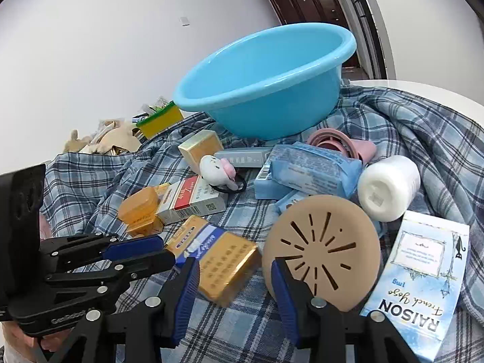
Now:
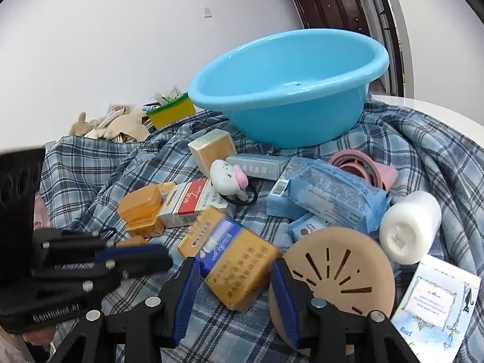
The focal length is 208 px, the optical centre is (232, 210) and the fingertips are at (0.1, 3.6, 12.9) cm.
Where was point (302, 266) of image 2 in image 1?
[289, 234]
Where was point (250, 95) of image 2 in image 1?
[230, 93]
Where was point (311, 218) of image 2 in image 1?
[295, 194]
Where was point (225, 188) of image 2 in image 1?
[214, 179]
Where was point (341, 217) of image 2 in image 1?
[320, 187]
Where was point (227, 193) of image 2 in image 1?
[217, 184]
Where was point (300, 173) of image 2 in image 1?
[280, 155]
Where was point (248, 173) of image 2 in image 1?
[235, 164]
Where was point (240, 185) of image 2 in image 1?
[229, 175]
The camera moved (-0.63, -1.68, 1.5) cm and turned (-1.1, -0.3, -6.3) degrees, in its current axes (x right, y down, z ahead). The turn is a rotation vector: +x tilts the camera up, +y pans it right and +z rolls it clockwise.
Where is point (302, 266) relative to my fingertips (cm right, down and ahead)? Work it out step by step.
Same point in image 1: (289, 234)
Lens distortion: too large to triangulate
Depth ≈ 11.9 cm
Right of the camera ≈ 4.2 cm
Down from the camera ≈ 3.4 cm
From the fingertips = (right, down, depth) − fingertips = (4.2, 3.4, 11.9) − (0.1, 3.6, 12.9) = (4.1, -0.2, -1.0) cm
Between the fingers? maybe
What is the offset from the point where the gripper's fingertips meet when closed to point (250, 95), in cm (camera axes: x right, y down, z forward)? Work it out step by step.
Same point in image 1: (230, 93)
Lens distortion: too large to triangulate
Depth ≈ 17.5 cm
Right of the camera ≈ 1.6 cm
Down from the camera ≈ -10.8 cm
From the fingertips = (right, down, depth) − fingertips = (1.6, -10.8, 17.5) − (0.1, 3.6, 12.9) = (1.5, -14.4, 4.6) cm
Between the fingers? no
